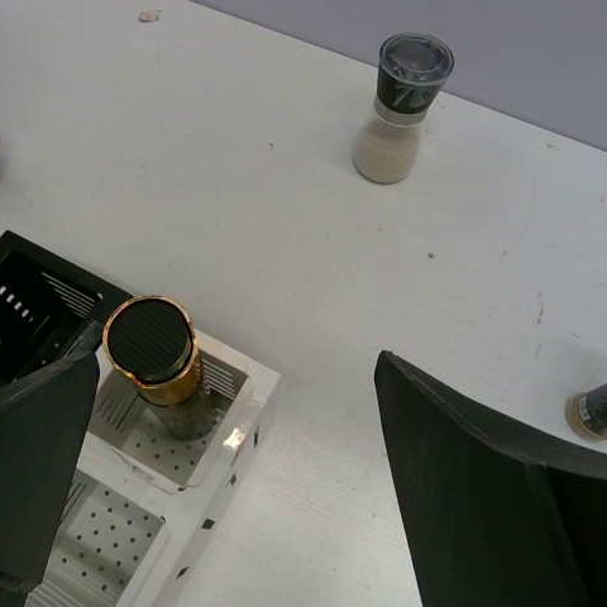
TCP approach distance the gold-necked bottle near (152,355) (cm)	5.0
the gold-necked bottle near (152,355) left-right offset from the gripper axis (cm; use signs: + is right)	-4.3
